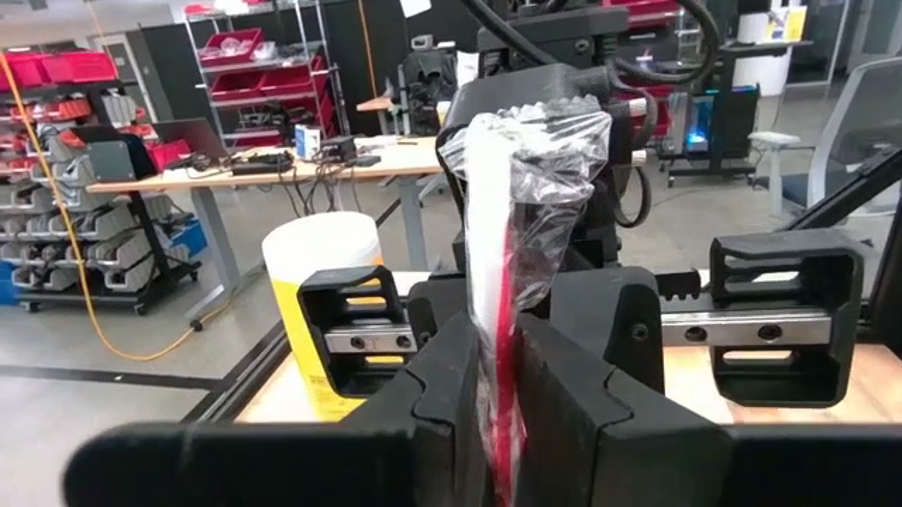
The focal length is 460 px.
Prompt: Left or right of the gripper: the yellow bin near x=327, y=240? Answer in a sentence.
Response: Relative to the end effector, the yellow bin near x=327, y=240 falls on the left.

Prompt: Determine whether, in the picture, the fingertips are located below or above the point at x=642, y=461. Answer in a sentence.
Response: In the picture, the fingertips are above the point at x=642, y=461.

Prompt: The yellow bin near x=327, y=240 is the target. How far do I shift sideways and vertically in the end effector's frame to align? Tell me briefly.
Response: Go 12.7 centimetres to the left and 7.2 centimetres down.

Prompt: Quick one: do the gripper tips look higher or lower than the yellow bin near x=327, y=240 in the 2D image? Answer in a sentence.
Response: The gripper tips are lower in the 2D image.

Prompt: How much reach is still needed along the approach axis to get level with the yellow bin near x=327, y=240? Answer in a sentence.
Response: The along-axis distance from the fingertips to the yellow bin near x=327, y=240 works out to 30.0 centimetres.

